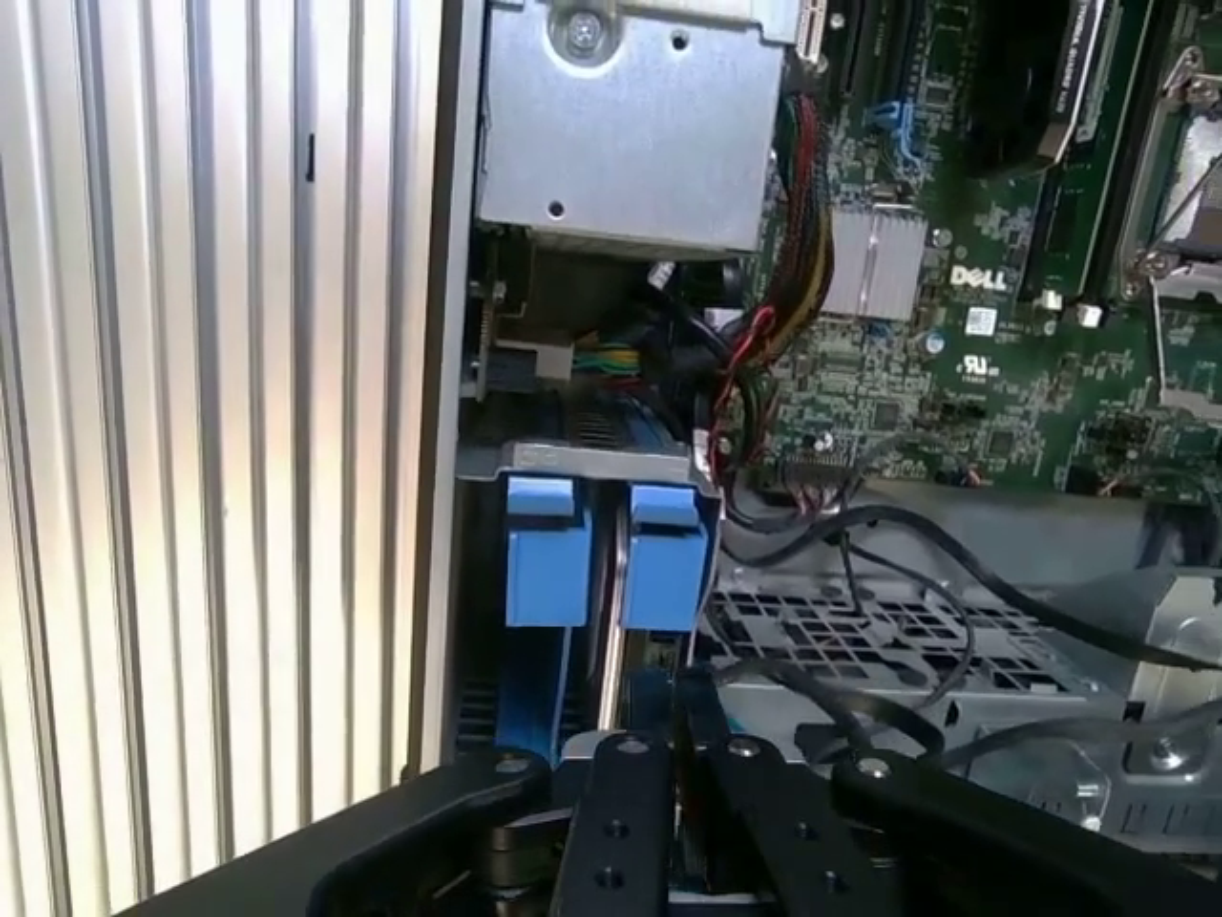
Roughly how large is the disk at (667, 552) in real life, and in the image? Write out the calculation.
Actual size ~ 3.9 cm
Opposite edges: (664, 630), (671, 487)
Apparent size = sqrt((671 - 664)**2 + (630 - 487)**2) = 143 px
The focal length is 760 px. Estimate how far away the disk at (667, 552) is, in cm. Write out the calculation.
Depth = focal length * actual size / apparent size = 760 * 3.9 / 143 = 20.7 cm
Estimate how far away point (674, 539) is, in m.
0.19
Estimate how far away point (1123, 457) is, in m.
0.35
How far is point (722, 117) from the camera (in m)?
0.16
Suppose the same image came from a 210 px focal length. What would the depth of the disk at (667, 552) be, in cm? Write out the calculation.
Depth = focal length * actual size / apparent size = 210 * 3.9 / 143 = 5.7 cm
